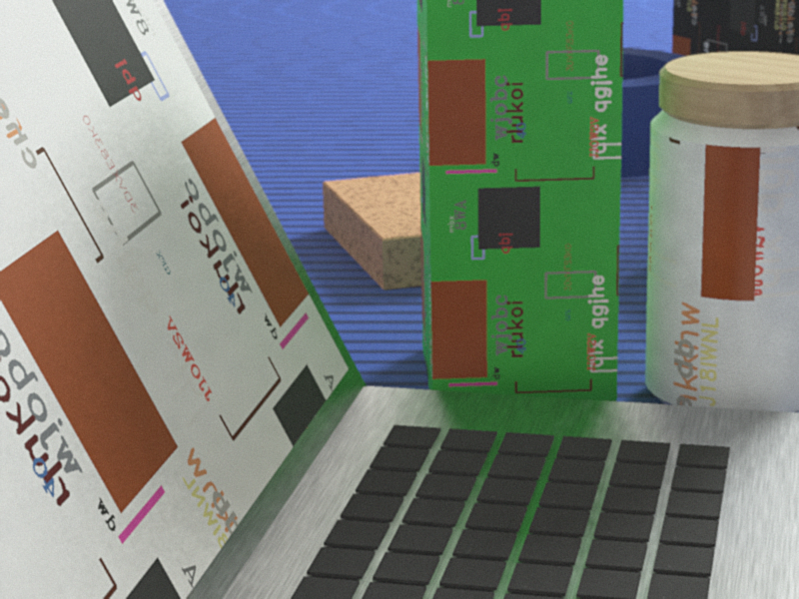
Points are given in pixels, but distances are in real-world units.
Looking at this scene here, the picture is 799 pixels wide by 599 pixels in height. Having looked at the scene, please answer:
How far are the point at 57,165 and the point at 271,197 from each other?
0.435 metres

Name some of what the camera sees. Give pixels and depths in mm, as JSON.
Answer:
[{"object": "jar", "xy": [725, 234], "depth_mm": 635}]

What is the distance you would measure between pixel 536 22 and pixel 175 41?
0.122 m

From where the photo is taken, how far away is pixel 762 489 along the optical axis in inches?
22.87

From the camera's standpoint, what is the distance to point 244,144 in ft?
3.528

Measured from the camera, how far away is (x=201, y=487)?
1.747 ft

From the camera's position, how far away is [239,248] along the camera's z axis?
2.037 feet

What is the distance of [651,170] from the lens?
658 millimetres

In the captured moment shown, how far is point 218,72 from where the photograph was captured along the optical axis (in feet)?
4.176

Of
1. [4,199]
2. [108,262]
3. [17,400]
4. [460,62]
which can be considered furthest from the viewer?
[460,62]

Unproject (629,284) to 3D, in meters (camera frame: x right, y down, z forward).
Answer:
(0.099, -0.007, 0.817)

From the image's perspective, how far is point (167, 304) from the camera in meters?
0.558

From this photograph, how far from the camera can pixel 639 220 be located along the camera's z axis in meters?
0.911

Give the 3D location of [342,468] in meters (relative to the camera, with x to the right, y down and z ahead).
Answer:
(-0.018, 0.054, 0.603)

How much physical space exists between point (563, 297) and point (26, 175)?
222 mm

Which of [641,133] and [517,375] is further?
[641,133]

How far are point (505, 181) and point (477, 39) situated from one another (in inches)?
1.98

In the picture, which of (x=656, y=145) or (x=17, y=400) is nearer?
(x=17, y=400)
